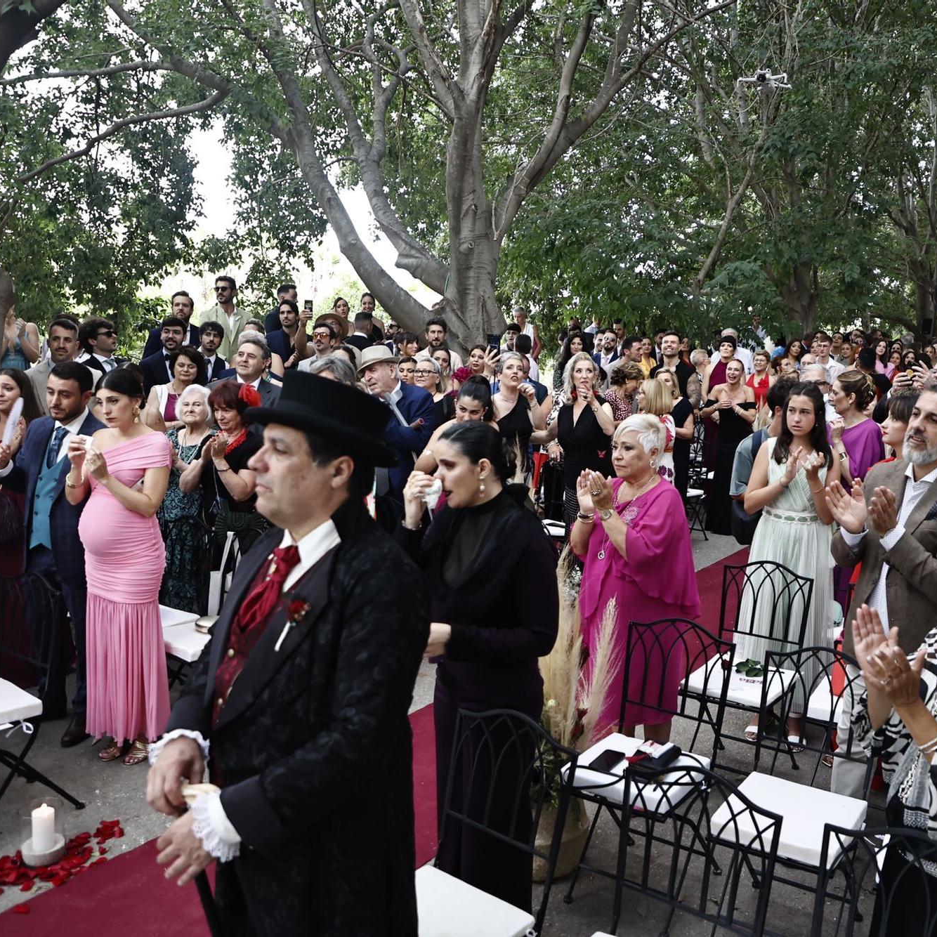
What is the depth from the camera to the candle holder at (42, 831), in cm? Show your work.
Edge pixels: (42, 803), (42, 866)
Real size across the line of sight ≈ 27.1 cm
Size in pixels = 866 − 803 = 63 px
Focal length ≈ 980 px
Depth = focal length × real size ÷ size in pixels = 980 × 27.1 ÷ 63 = 421.6 cm
